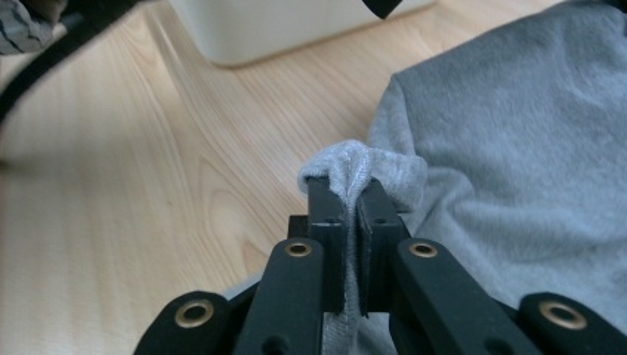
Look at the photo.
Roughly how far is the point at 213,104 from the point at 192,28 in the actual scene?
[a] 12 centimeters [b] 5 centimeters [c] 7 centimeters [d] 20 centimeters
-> c
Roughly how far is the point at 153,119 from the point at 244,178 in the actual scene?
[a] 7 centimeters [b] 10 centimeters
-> b
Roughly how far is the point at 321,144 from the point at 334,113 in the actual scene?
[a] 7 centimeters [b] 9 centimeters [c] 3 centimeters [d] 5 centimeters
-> c
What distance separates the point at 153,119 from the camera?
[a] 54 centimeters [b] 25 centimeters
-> b
